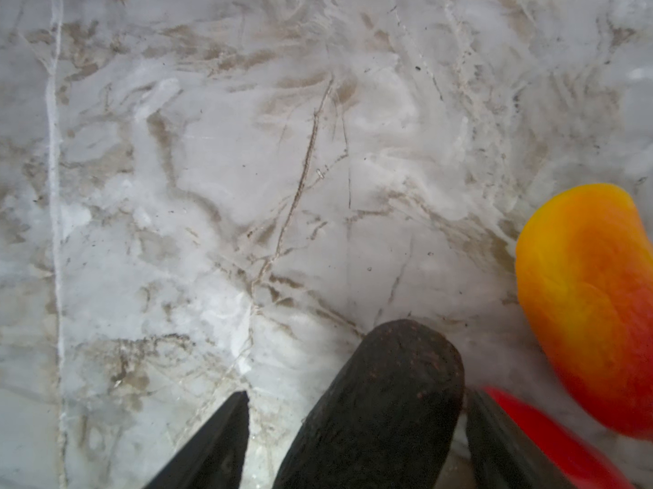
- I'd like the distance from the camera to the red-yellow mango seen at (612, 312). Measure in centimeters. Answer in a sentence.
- The depth of the red-yellow mango seen at (612, 312) is 8.4 centimeters.
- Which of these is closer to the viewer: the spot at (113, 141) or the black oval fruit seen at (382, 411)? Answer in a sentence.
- Out of the spot at (113, 141) and the black oval fruit seen at (382, 411), closest to the camera is the black oval fruit seen at (382, 411).
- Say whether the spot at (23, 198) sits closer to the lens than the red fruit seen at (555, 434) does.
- No
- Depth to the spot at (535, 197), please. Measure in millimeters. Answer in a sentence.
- The range from the camera to the spot at (535, 197) is 131 millimeters.
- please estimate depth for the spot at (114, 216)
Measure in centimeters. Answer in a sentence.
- The spot at (114, 216) is at a depth of 17.1 centimeters.
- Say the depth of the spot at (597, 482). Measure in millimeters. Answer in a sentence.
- The spot at (597, 482) appears at a camera distance of 83 millimeters.
